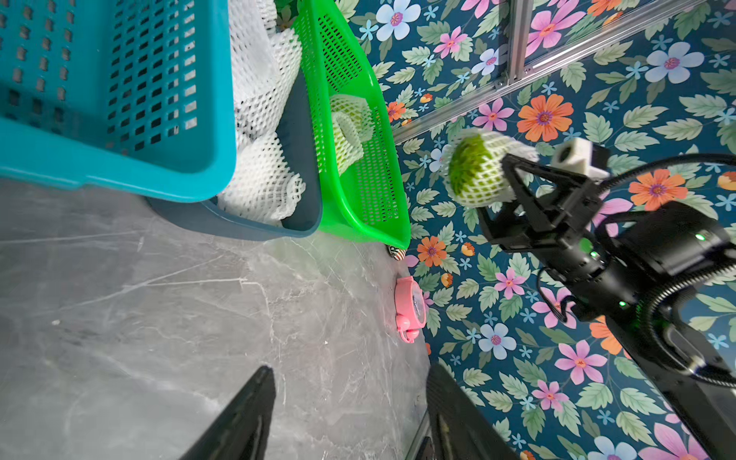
the blue basket @ 116,77 L/R of the fingertips: left
the blue basket @ 116,77 offset from the gripper tips along pointing direction: 0.144 meters
the blue basket @ 116,77 vertical misalignment, end effector frame: up by 0.097 meters
